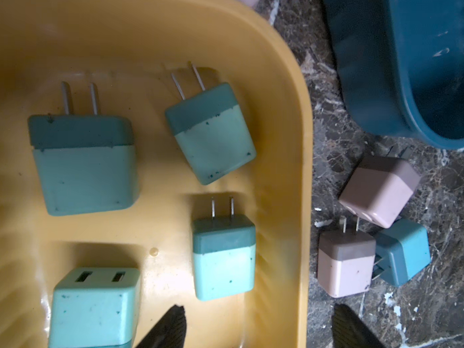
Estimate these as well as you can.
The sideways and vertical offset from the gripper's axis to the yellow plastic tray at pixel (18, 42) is eleven centimetres left and ten centimetres up.
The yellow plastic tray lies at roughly ten centimetres from the camera.
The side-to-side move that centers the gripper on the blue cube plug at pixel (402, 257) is thirteen centimetres right.
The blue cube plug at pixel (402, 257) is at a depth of nineteen centimetres.
